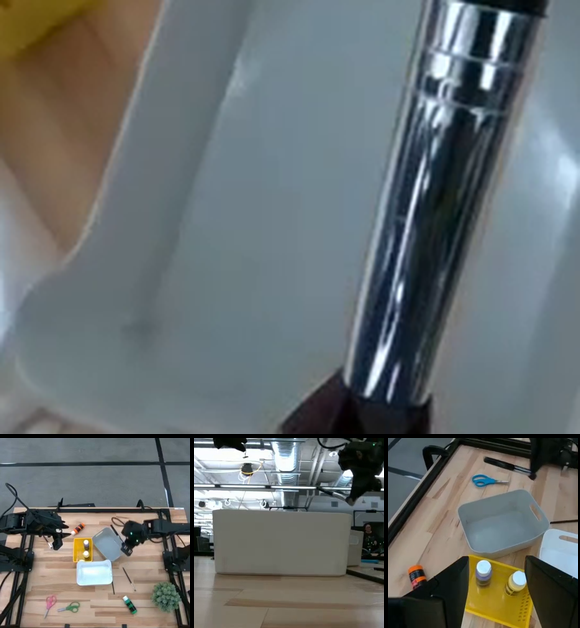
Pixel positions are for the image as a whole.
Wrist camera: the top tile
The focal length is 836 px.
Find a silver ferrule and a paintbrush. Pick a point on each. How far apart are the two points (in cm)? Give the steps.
Silver ferrule: pixel (373, 374), depth ≈ 10.0 cm
Paintbrush: pixel (453, 93), depth ≈ 8.5 cm
Difference in the image plane ≈ 3.1 cm
Depth difference = 10.0 − 8.5 = 1.5 cm
Distance = √(difference in the image plane² + depth difference²) = √(3.1² + 1.5²) = 3.4 cm
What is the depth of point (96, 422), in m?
0.20
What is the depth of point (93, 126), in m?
0.30
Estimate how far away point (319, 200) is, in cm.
27.7
